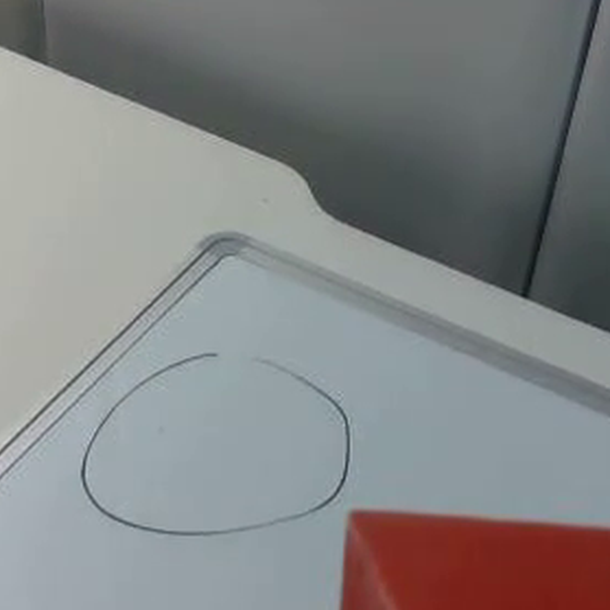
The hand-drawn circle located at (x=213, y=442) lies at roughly 67 cm from the camera.
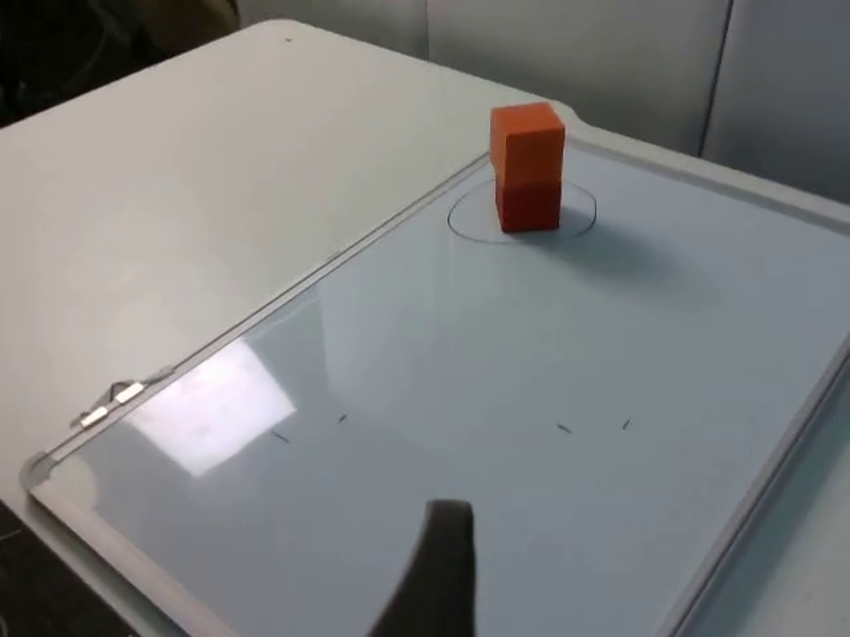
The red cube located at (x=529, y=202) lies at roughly 69 cm from the camera.
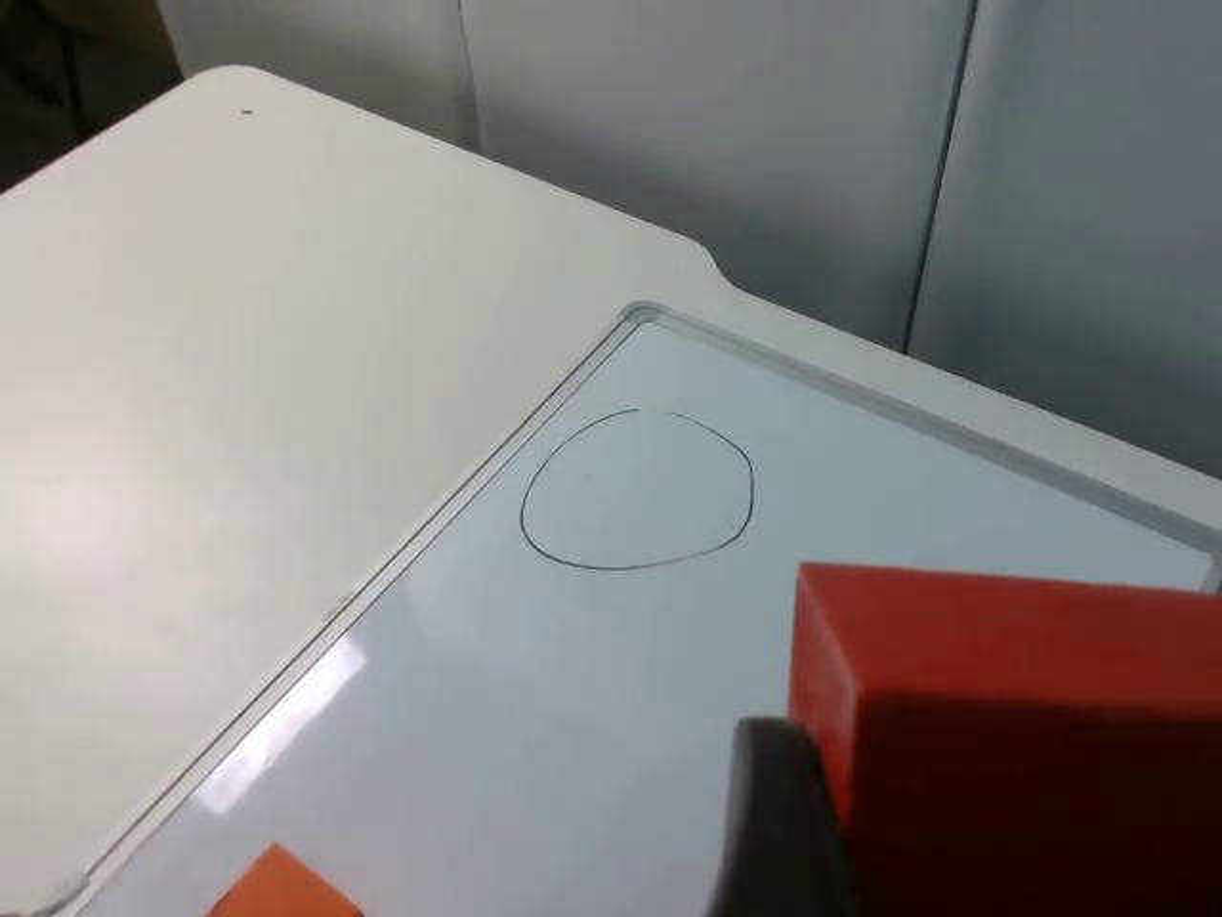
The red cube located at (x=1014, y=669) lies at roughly 10 cm from the camera.
